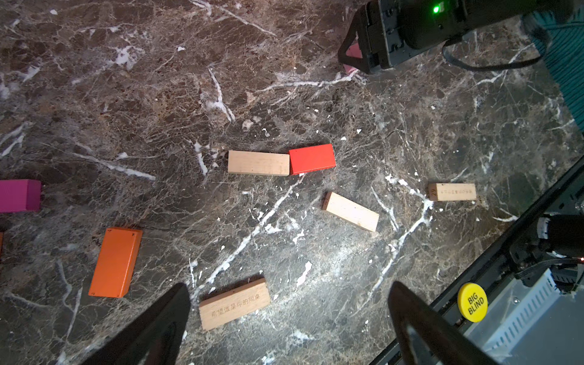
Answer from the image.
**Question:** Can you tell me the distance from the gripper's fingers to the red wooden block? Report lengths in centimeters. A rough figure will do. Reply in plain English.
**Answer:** Looks like 19 centimetres.

